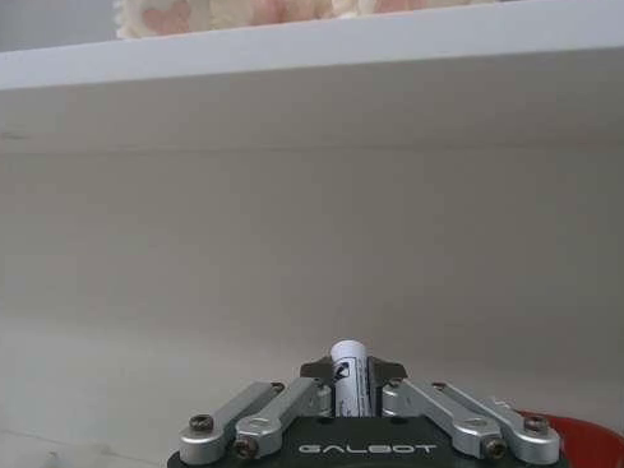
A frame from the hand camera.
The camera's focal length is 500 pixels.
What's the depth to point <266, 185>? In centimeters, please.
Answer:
45.8 cm
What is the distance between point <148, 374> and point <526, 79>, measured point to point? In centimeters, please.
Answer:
45.6 cm
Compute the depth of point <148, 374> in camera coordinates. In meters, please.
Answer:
0.514 m
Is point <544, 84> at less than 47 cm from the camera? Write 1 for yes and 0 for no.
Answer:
1
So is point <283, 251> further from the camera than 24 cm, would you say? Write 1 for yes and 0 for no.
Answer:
1
